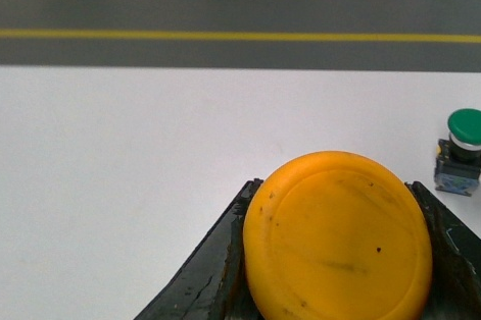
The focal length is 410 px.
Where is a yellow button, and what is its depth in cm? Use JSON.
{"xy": [337, 248], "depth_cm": 7.4}
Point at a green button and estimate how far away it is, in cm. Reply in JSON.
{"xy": [471, 125], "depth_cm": 31.8}
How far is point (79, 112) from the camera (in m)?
0.464
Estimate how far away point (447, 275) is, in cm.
7.1
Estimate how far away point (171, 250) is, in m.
0.332
